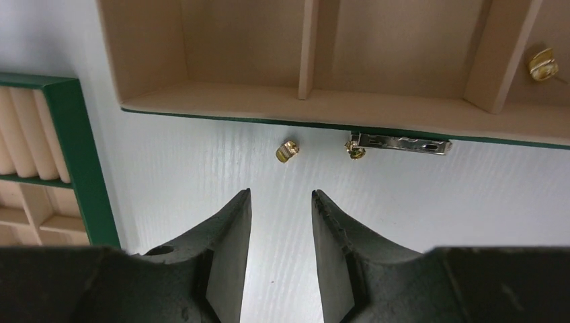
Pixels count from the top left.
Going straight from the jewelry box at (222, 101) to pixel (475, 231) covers 17.1 centimetres.
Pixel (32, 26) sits 17.4 centimetres from the camera.
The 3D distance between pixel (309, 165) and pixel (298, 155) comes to 1.0 centimetres.
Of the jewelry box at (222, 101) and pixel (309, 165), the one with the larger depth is pixel (309, 165).
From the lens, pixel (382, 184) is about 17.8 centimetres away.
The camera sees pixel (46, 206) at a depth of 22.0 centimetres.
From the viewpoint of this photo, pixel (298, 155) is 17.9 centimetres away.
